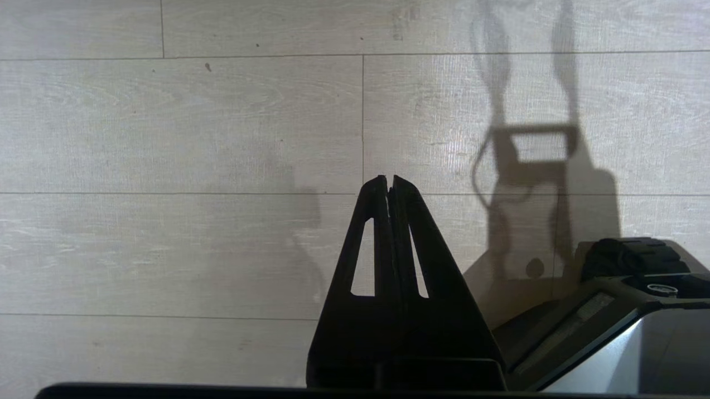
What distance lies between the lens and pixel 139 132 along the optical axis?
0.537 metres

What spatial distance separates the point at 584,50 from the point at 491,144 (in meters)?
0.173

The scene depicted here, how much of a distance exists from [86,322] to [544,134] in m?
0.758

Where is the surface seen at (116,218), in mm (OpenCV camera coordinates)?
(-365, 29, 555)

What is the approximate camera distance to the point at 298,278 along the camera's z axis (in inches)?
21.62

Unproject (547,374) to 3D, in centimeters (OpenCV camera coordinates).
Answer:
(16.1, 14.6, 29.8)

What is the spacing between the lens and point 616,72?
0.492m

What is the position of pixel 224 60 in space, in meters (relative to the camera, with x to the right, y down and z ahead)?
(-0.185, -0.198, 0.518)

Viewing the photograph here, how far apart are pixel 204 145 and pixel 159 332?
0.306 metres

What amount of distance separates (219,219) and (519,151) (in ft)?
1.472

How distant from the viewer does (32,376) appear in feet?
1.955

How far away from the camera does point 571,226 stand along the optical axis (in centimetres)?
52.2

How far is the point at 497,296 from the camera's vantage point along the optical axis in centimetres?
53.8

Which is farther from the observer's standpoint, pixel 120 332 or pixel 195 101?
pixel 120 332

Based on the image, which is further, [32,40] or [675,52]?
[32,40]

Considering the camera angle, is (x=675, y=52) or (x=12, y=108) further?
(x=12, y=108)

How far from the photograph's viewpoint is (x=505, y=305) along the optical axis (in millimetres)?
539

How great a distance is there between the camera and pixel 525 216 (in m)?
0.524

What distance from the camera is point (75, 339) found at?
58.3cm

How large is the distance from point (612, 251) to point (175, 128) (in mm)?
625

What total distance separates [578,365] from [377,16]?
46.6 centimetres
